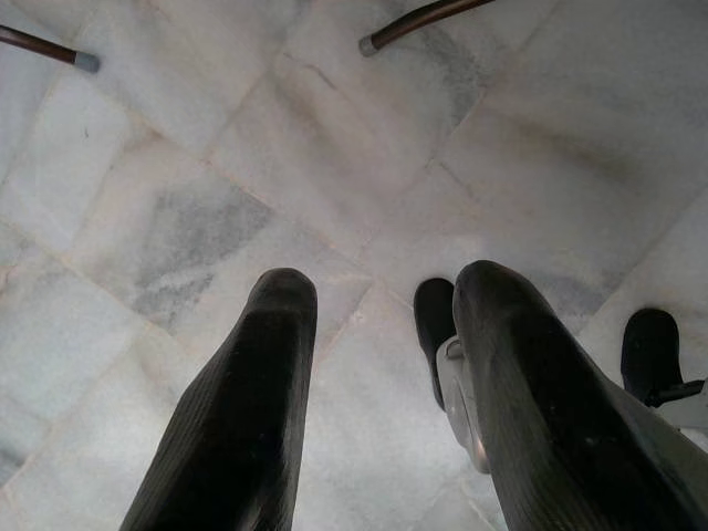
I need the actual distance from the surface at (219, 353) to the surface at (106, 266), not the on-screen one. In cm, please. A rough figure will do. 71cm
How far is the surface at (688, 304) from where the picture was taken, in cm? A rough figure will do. 61cm
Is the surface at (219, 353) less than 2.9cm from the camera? No
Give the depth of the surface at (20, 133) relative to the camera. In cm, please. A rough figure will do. 69cm
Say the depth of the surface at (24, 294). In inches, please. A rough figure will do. 27in
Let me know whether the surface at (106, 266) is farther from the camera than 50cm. Yes
